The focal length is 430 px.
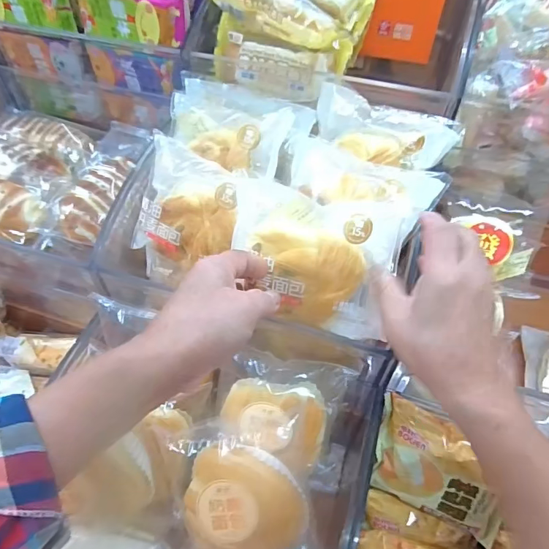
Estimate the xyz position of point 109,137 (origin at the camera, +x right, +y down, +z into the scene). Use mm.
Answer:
(-221, -182, 578)

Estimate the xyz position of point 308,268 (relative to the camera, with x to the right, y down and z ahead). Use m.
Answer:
(0.028, -0.004, 0.367)

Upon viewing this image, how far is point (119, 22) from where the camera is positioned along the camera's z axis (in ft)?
1.671

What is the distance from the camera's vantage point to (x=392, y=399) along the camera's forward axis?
39.9 centimetres

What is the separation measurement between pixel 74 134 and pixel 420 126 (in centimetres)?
43.8

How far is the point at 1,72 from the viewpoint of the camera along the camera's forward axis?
59.4 centimetres

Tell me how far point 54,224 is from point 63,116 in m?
0.233

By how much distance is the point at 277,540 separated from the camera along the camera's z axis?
348mm

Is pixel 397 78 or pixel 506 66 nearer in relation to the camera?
pixel 506 66

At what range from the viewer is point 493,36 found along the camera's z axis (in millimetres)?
468

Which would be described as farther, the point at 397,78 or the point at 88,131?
the point at 397,78

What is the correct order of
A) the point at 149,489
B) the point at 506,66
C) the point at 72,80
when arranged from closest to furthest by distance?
the point at 149,489
the point at 506,66
the point at 72,80

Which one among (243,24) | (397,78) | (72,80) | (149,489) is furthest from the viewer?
(397,78)

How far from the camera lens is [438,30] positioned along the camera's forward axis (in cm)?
62.2

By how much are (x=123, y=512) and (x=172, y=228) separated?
256 millimetres

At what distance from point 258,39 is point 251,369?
0.371 meters

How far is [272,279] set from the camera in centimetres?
37.0

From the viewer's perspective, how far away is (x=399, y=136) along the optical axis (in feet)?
1.431

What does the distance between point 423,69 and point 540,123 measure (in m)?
0.266

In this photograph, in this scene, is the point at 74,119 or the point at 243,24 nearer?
the point at 243,24

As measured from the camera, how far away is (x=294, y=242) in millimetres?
374

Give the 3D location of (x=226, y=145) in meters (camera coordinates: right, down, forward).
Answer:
(-0.051, -0.136, 0.466)

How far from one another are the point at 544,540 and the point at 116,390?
10.33 inches
